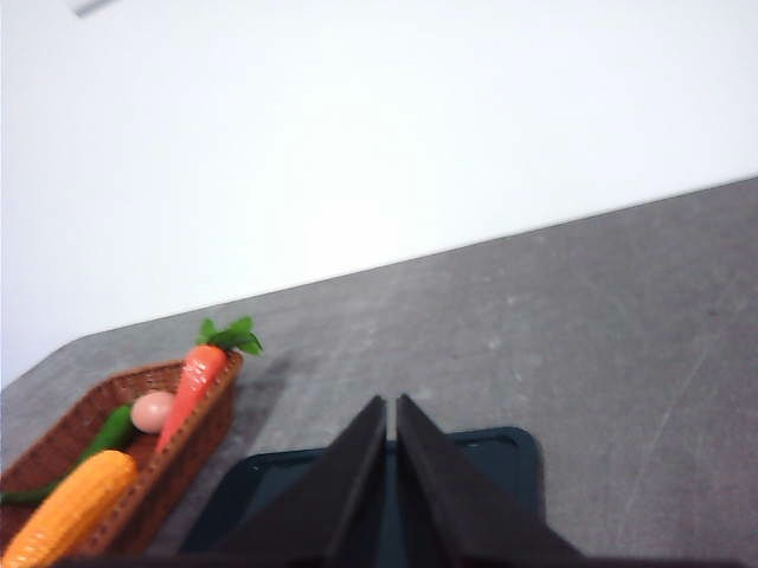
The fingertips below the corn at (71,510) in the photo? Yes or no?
No
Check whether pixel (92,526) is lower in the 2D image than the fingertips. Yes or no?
Yes
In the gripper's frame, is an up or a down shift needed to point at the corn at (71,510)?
Down
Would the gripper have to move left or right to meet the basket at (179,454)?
Left
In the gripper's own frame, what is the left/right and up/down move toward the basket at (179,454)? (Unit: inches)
Left 7.0in and down 9.0in
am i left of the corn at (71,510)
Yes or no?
No
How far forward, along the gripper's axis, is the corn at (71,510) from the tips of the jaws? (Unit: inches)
Around 8.9in
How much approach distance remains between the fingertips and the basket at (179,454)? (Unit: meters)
Around 0.266m
